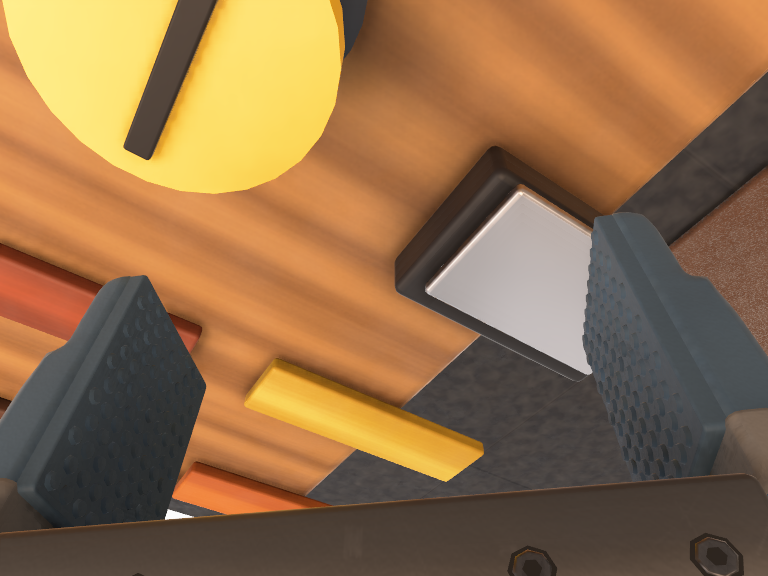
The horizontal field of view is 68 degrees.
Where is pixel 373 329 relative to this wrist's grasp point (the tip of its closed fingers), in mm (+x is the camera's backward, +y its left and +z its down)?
(-233, 5, 21)

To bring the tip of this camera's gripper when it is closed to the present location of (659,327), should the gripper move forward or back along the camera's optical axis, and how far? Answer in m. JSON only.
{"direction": "back", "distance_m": 0.042}

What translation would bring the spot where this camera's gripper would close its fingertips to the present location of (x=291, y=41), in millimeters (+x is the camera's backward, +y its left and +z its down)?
(-16, 22, -69)

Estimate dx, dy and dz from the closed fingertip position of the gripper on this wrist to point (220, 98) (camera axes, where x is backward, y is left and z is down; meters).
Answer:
(-0.026, 0.044, -0.058)

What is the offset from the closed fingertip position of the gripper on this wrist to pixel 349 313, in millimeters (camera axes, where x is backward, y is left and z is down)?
(-224, 20, 11)

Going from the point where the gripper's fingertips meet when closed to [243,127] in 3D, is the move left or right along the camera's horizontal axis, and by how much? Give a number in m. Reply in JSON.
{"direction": "left", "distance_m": 0.039}

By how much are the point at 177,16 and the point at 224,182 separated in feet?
0.160

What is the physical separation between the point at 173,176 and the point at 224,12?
53 mm

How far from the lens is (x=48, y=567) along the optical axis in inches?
2.61

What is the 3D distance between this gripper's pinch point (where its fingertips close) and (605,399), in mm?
53

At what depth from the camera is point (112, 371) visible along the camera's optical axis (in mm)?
108

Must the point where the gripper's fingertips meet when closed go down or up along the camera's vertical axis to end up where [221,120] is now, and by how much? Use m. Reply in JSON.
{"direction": "up", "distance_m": 0.053}

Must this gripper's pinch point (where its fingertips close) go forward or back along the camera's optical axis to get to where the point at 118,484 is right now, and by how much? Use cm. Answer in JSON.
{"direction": "back", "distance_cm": 2.7}

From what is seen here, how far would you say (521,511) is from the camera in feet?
0.204

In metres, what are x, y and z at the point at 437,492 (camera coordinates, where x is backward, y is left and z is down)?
(-2.119, -0.200, 0.763)

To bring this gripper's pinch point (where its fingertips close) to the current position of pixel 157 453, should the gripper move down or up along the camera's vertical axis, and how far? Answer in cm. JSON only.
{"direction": "down", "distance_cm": 2.9}

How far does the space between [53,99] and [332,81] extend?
0.078 metres

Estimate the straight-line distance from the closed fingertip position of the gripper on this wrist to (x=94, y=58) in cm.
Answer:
10.2

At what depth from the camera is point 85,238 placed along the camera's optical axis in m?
0.319

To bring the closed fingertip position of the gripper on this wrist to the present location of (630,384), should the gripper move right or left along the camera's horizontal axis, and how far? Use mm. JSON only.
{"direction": "right", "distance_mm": 47}
